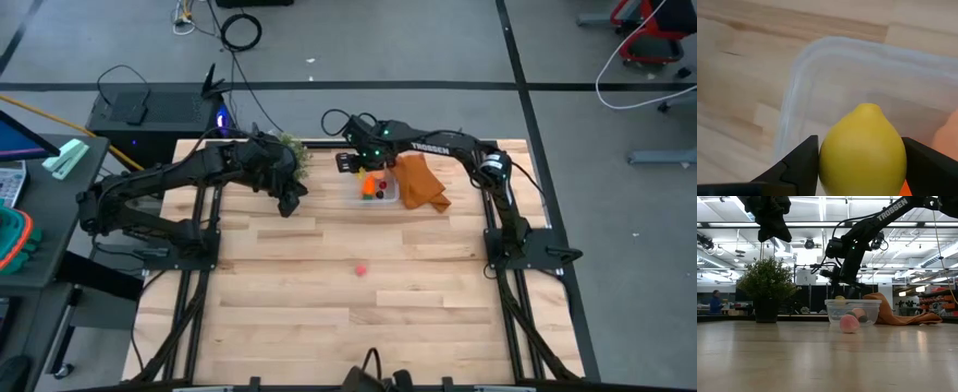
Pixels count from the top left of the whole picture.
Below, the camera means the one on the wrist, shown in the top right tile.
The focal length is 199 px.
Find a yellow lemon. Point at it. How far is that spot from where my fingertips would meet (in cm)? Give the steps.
Where the fingertips would meet: pixel (858, 145), depth ≈ 10.9 cm
Yellow lemon: pixel (862, 160), depth ≈ 8.6 cm
Forward = object depth − fingertip depth = 8.6 − 10.9 = -2.3 cm
Right of the fingertips ≈ 0.0 cm
Down from the fingertips ≈ 0.3 cm
Total distance = √(forward² + right² + down²) = √((-2.3)² + 0.0² + 0.3²) = 2.3 cm
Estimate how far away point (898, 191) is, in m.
0.093
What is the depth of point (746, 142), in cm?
21.6
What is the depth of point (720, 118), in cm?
22.2
